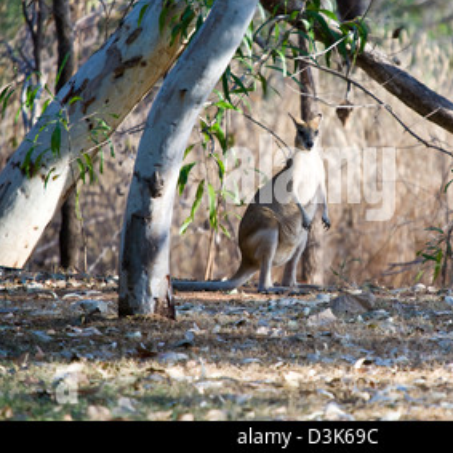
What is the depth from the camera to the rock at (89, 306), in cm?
924.2
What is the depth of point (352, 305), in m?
9.93
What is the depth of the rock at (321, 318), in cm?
942.2
